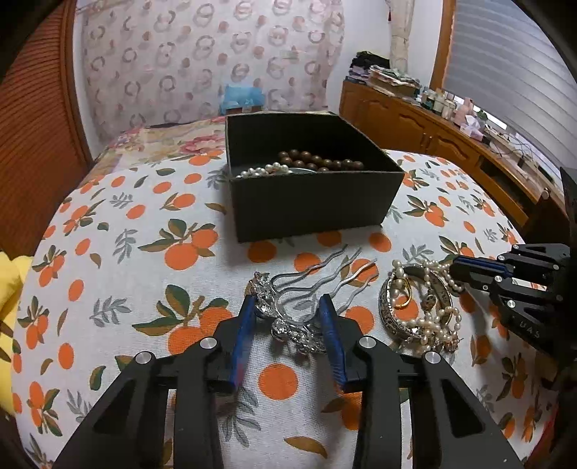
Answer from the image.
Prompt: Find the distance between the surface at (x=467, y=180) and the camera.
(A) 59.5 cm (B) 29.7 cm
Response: B

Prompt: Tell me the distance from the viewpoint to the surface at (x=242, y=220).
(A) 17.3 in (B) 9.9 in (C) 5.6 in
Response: C

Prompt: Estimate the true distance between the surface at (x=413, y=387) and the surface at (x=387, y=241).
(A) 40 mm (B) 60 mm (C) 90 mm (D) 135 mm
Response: D

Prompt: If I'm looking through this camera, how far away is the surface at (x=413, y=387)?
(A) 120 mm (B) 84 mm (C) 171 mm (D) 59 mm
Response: D

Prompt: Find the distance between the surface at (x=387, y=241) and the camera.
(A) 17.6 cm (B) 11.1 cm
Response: A

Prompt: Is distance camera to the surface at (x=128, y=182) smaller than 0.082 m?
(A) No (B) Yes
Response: A

